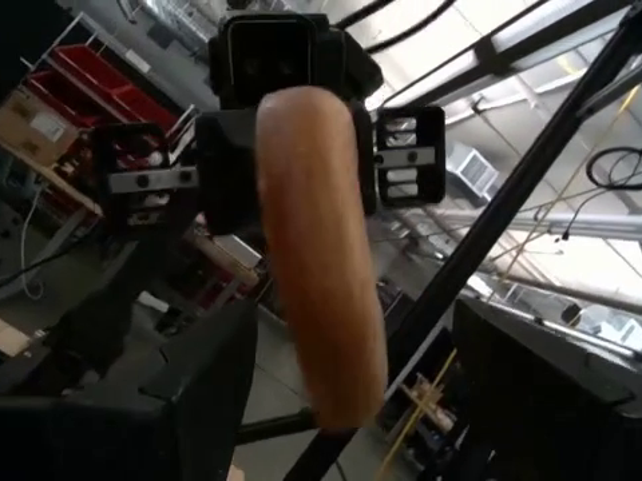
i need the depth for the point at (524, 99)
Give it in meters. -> 3.117 meters from the camera.
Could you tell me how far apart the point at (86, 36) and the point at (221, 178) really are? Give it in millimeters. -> About 5590 millimeters apart.
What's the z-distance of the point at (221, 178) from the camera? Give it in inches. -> It's roughly 8.0 inches from the lens.
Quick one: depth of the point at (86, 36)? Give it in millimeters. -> I'd say 4694 millimeters.
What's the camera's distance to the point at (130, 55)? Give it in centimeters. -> It's roughly 484.2 centimeters from the lens.
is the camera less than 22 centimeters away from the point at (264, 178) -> yep
